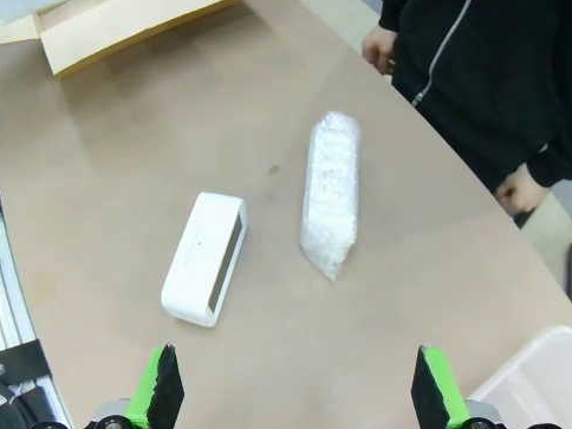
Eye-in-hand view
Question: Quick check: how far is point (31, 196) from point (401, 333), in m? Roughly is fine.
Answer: 0.52 m

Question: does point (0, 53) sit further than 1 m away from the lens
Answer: nope

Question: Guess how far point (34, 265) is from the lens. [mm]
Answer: 480 mm

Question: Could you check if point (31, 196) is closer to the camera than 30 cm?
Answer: nope

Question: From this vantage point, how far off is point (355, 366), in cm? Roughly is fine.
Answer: 44 cm

